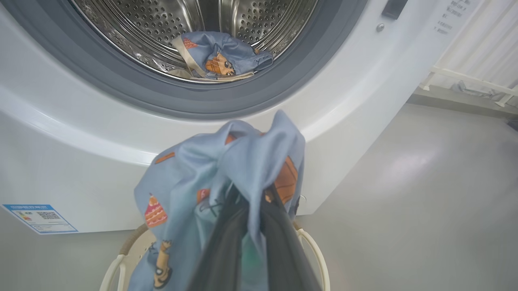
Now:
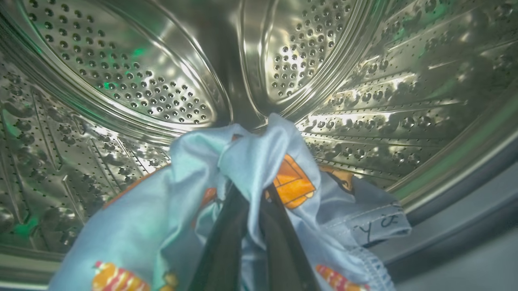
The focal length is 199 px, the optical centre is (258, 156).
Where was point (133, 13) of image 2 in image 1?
out of view
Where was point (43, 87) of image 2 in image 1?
out of view
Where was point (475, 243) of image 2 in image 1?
[288, 57]
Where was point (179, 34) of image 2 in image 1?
out of view
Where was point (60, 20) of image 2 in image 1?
out of view
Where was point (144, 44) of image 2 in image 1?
out of view
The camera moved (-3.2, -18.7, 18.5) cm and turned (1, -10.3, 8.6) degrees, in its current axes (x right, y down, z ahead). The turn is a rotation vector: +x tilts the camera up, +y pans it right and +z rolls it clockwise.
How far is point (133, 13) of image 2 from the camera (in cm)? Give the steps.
Match in image 1: out of view, so can't triangulate
Estimated depth ≈ 24.5 cm
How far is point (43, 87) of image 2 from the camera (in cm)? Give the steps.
Match in image 1: out of view, so can't triangulate
Estimated depth ≈ 25.9 cm
